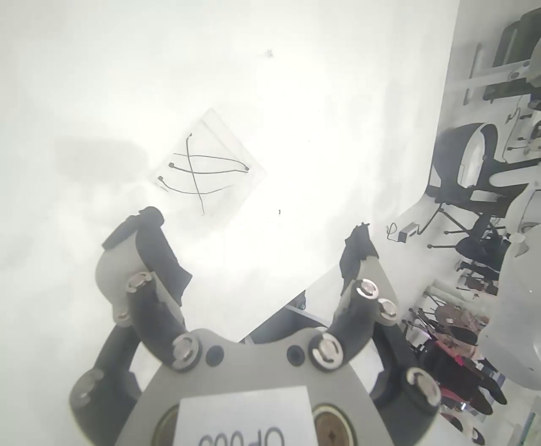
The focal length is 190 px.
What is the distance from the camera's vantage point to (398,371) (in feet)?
0.225

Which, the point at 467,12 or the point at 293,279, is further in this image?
the point at 467,12

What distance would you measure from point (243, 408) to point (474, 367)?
4.367 metres

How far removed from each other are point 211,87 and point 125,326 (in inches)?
9.37

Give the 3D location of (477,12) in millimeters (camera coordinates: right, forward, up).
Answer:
(1737, 1505, 1671)

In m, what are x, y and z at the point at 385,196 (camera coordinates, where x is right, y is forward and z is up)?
(0.309, 0.466, 0.063)

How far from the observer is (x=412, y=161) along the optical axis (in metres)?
0.481

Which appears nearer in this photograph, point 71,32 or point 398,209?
point 71,32

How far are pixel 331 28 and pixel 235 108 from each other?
0.604 feet

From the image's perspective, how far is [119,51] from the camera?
0.170m

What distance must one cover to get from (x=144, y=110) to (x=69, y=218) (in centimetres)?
13.1

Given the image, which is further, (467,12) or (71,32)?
(467,12)

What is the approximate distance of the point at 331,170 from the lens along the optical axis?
0.346m

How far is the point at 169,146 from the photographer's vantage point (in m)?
0.210

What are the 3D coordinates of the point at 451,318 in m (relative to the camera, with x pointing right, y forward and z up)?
(3.055, 3.011, -1.543)

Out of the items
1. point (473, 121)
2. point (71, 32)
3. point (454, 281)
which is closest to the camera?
point (71, 32)

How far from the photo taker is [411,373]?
0.066 metres

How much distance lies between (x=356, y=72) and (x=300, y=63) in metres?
0.117

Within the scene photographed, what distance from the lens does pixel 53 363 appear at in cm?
21.6

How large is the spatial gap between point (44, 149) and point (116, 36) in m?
0.118

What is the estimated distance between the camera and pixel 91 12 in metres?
0.156

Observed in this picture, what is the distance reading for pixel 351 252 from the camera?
106mm

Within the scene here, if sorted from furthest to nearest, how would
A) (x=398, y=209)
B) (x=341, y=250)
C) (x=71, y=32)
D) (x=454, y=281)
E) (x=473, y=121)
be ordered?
1. (x=454, y=281)
2. (x=473, y=121)
3. (x=398, y=209)
4. (x=341, y=250)
5. (x=71, y=32)
